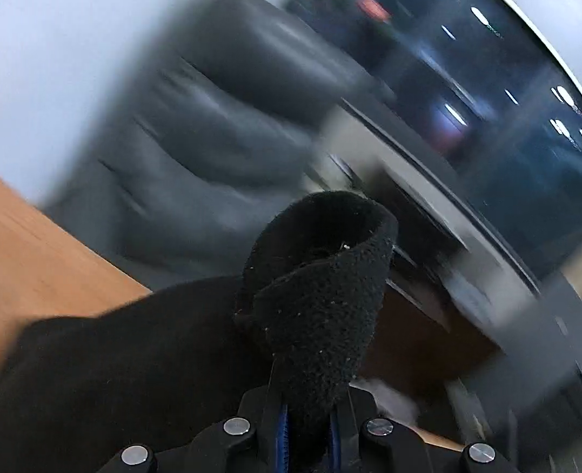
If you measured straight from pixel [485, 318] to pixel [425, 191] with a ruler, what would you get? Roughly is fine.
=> roughly 0.7 metres
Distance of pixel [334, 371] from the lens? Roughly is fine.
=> roughly 0.1 metres
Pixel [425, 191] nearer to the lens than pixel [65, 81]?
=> nope
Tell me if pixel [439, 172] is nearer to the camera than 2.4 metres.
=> yep
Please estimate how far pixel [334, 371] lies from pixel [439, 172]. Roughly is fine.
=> roughly 1.6 metres
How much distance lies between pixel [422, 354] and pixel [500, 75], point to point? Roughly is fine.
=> roughly 1.5 metres
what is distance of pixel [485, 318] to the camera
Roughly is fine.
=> roughly 1.5 metres
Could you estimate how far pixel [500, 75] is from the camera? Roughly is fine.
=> roughly 1.3 metres
